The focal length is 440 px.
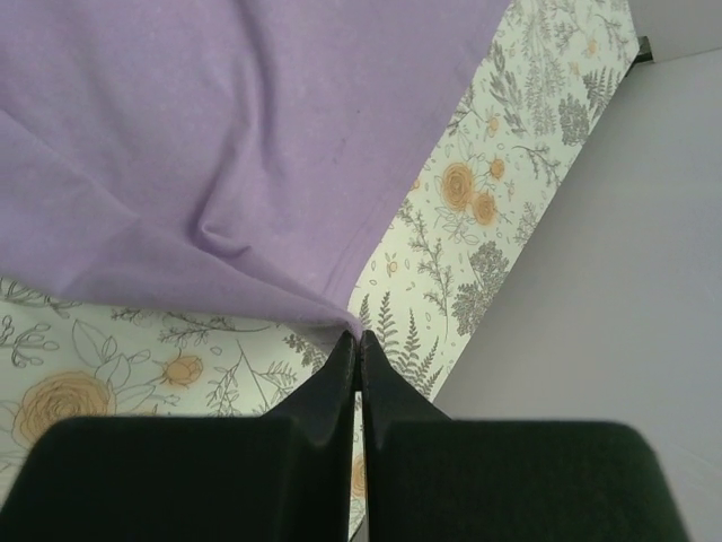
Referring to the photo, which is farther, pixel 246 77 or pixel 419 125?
pixel 419 125

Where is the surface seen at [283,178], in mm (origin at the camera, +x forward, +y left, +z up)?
(266, 47, 58)

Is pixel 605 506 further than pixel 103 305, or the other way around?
pixel 103 305

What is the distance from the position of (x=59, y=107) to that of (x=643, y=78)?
64.2 centimetres

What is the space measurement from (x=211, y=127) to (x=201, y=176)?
2.7 cm

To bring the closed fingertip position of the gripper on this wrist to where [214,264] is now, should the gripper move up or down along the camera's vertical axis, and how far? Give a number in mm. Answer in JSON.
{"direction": "up", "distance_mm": 25}

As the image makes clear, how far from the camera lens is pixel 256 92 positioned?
24.6 centimetres

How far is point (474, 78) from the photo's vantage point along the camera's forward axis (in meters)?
0.36

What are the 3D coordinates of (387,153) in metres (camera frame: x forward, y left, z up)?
(0.311, -0.018, 0.086)

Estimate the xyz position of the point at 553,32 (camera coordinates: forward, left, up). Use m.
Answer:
(0.420, -0.184, 0.233)

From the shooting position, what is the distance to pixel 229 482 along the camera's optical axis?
30mm

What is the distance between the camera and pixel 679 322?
34.7 centimetres

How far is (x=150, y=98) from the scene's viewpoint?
0.21 m

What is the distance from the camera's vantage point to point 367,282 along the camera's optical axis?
318 mm

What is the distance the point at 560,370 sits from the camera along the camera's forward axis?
1.228 feet

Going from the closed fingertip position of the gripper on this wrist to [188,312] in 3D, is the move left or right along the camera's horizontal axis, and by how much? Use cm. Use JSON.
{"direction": "left", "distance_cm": 9.0}

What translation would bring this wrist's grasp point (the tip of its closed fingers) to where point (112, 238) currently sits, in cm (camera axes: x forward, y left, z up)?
(5.9, 11.7, 3.7)

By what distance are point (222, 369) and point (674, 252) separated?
0.39 metres

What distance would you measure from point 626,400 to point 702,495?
2.85 inches

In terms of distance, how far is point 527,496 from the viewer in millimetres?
30

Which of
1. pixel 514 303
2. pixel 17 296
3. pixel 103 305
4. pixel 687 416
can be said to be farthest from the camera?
pixel 514 303

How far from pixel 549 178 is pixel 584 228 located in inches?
2.49

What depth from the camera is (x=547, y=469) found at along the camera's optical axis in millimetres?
31

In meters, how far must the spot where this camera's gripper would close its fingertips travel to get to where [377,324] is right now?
0.18

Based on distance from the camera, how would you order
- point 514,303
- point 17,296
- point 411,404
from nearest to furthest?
point 411,404 < point 17,296 < point 514,303

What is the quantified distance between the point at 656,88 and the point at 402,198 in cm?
42.9

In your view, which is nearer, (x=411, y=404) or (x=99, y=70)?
(x=411, y=404)
